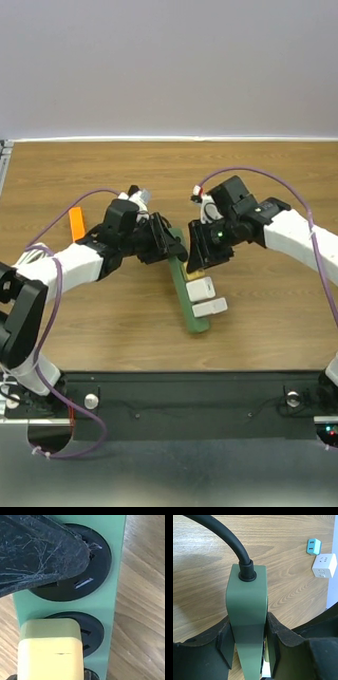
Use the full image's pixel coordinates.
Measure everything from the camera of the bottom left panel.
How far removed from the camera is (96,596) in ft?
0.465

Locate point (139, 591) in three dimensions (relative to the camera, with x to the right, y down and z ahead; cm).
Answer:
(3.8, -0.3, 22.8)

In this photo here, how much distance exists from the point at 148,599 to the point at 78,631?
0.097 meters

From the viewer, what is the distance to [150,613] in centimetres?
22.9

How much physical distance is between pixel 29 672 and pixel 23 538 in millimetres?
52

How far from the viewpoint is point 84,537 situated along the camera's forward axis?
0.120 meters

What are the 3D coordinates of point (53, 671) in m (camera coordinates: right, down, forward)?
(-0.011, 0.029, 0.127)

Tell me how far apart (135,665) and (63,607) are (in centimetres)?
12.2

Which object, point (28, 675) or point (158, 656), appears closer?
point (28, 675)

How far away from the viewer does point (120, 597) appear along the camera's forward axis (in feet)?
0.775

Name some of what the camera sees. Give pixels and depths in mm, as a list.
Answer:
- pale-yellow boxy plug (48,673): 126 mm

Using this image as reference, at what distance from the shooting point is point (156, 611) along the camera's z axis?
0.227 m

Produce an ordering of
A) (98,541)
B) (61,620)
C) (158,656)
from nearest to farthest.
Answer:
(98,541)
(61,620)
(158,656)

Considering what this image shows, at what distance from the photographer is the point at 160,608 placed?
225 millimetres

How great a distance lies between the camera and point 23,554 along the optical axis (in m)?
0.111

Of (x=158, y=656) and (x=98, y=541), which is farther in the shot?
(x=158, y=656)

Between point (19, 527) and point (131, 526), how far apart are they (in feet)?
0.414

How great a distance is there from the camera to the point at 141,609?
0.231m
